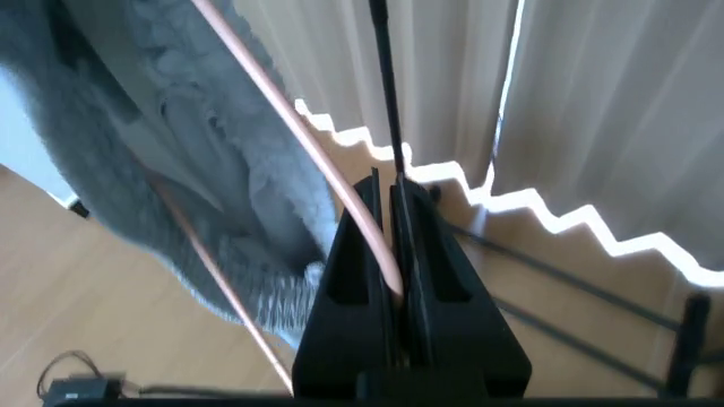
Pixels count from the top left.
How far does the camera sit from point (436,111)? 97.5 centimetres.
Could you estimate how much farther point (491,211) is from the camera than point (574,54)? 44.7 centimetres.
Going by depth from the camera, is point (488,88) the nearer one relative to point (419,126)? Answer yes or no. Yes.
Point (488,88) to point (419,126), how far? 25.8 centimetres.
